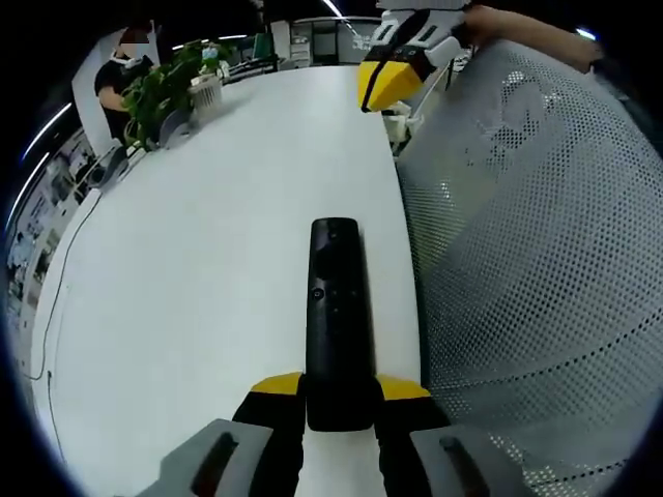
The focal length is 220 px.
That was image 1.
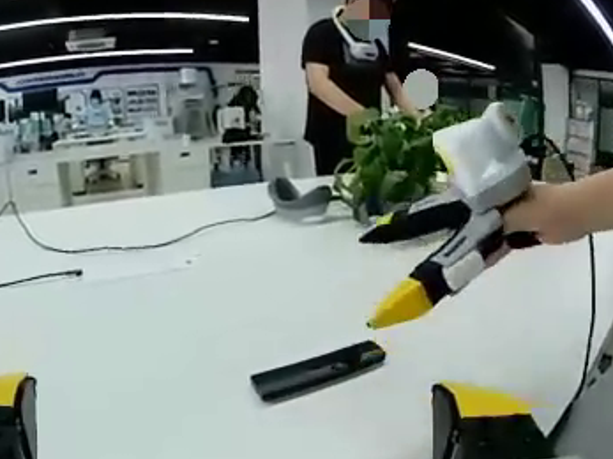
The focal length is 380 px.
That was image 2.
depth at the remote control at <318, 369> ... 37.5 cm
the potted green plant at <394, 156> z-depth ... 81.5 cm
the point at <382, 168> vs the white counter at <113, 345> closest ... The white counter at <113, 345>
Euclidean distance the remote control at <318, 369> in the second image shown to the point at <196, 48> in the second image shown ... 517.4 cm
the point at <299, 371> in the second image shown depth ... 37.0 cm
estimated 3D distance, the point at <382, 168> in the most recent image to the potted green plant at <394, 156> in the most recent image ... 4.2 cm
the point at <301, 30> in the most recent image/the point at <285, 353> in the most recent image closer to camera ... The point at <285, 353> in the most recent image
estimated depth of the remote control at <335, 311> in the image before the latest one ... 12.7 cm
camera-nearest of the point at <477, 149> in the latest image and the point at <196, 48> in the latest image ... The point at <477, 149> in the latest image
